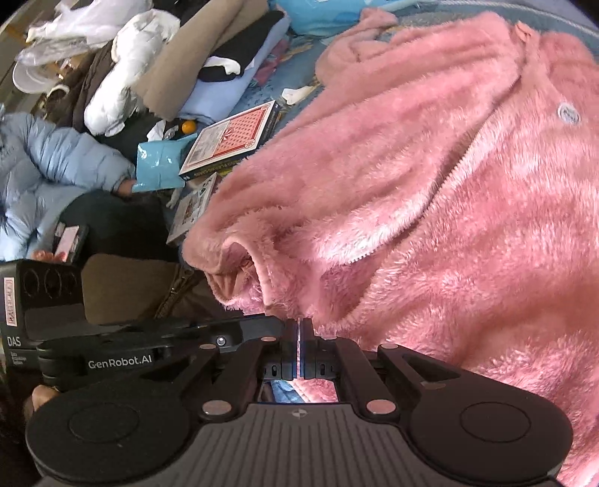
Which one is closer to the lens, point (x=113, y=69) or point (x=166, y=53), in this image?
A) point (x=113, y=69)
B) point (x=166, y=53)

B)

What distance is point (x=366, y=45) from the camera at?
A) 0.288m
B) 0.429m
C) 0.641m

A)

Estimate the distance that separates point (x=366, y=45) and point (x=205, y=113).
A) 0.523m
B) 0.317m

B)

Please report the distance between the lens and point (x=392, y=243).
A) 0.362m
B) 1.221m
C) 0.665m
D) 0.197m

D)

